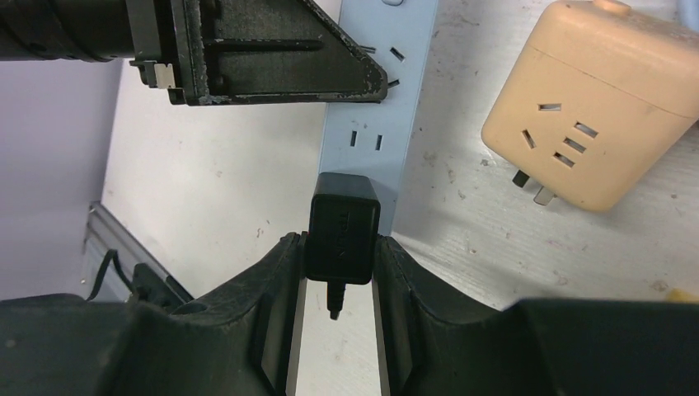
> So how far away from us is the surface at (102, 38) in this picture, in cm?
15.1 cm, roughly.
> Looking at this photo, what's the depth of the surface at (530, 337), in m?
The surface at (530, 337) sits about 0.034 m away.
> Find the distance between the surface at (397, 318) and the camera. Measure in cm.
Close to 9.1 cm.
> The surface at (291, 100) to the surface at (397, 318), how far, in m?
Around 0.105 m, point to point.
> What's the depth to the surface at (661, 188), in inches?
About 6.1 in.
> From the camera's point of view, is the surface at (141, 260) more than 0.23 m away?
Yes
